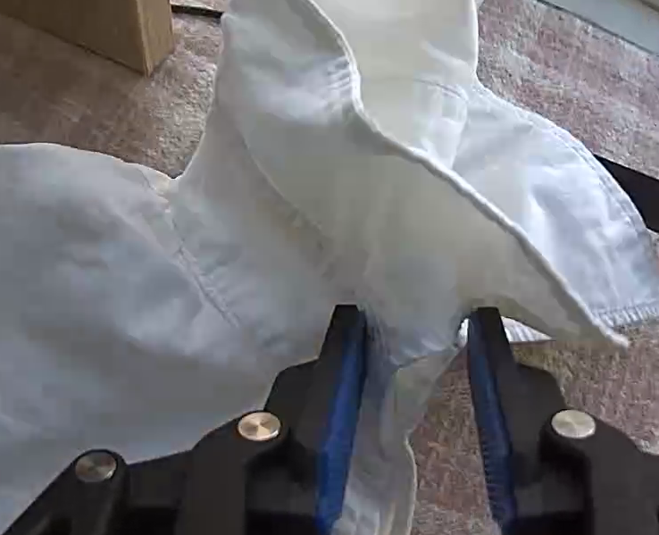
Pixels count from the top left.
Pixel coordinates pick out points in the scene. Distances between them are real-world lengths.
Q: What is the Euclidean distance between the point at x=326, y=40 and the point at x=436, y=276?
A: I get 5.3 centimetres.
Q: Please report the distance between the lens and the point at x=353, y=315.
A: Depth: 11.6 centimetres.
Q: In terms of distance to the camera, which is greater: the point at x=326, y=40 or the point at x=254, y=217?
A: The point at x=254, y=217 sits farther back.
